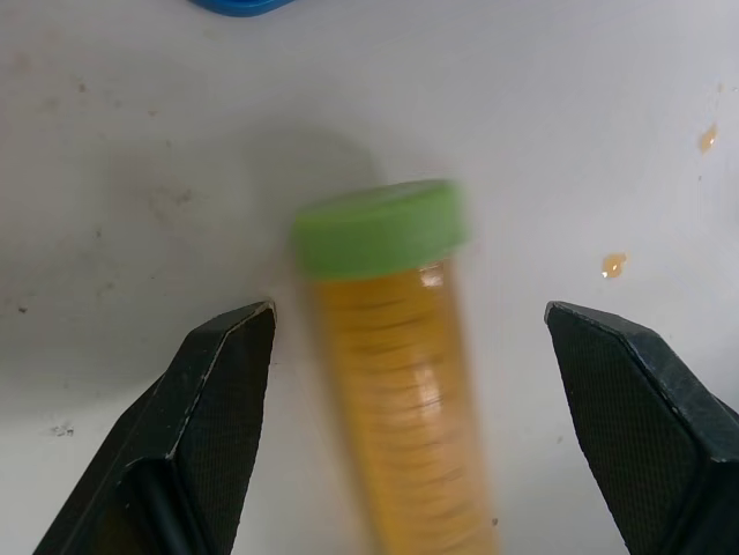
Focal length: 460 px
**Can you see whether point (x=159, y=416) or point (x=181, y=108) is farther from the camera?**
Point (x=181, y=108) lies farther out.

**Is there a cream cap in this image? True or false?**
False

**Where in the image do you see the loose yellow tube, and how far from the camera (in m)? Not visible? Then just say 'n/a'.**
(x=393, y=360), 0.107m

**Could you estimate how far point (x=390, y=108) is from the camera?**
I'd estimate 0.108m.

